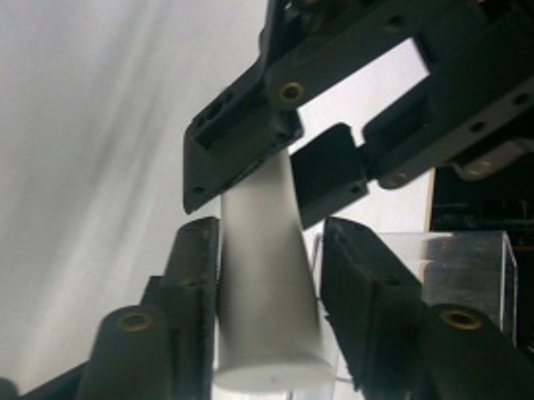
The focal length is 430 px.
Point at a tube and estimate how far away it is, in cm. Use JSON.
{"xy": [268, 296], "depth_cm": 7.8}
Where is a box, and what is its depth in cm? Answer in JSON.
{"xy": [448, 278], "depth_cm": 21.4}
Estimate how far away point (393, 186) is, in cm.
12.2
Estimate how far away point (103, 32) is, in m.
0.146
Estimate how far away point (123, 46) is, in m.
0.152
